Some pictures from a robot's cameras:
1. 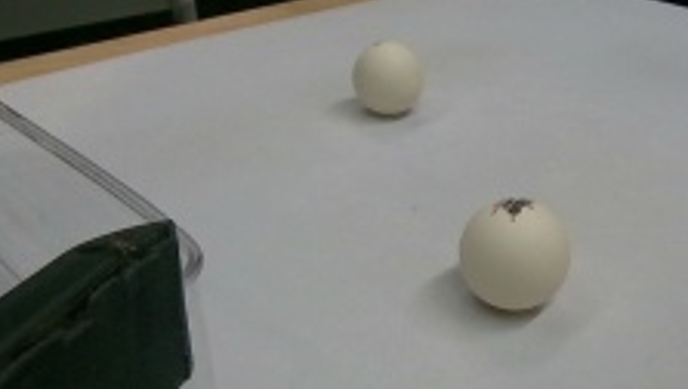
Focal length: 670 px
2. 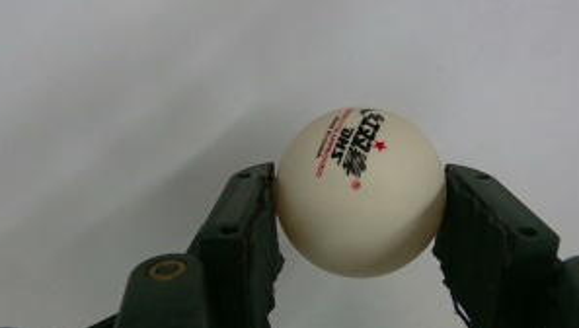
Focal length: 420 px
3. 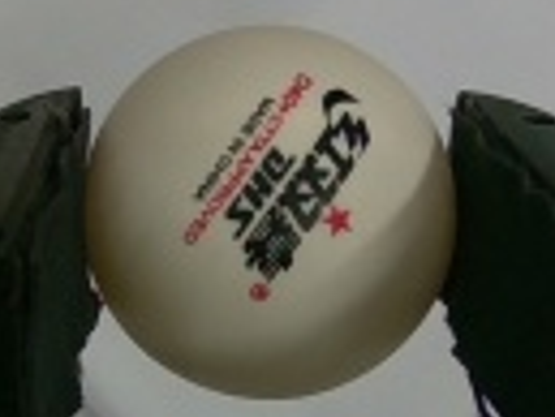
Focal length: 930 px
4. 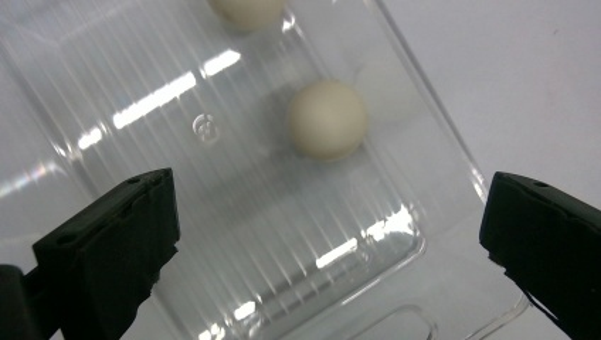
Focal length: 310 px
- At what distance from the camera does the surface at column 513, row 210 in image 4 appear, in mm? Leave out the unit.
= 77
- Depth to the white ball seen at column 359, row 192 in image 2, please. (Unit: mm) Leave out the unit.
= 77
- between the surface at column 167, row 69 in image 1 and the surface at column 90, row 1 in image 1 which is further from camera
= surface at column 90, row 1 in image 1
